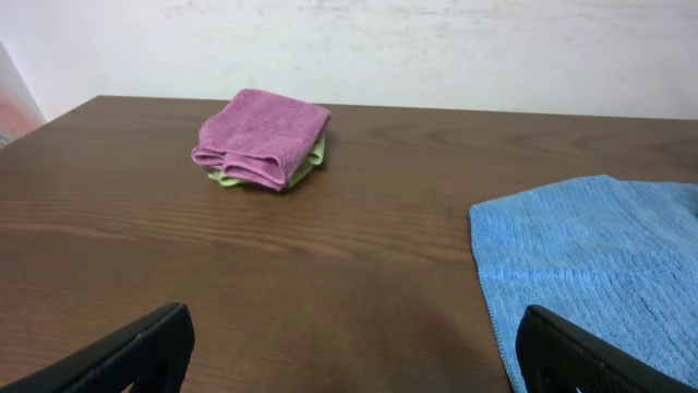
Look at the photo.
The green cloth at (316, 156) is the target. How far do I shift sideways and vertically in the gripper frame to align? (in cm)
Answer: 4.2 centimetres to the left, then 7.0 centimetres down
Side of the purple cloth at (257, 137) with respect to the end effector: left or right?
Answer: Left
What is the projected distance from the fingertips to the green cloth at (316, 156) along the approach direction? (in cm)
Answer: About 32.7 centimetres
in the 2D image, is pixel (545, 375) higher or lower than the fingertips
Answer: Lower
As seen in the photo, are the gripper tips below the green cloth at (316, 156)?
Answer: Yes
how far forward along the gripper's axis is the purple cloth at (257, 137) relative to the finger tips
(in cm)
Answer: About 31.6 centimetres
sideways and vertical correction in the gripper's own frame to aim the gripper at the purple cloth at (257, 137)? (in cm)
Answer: 10.6 centimetres to the left, then 4.2 centimetres down
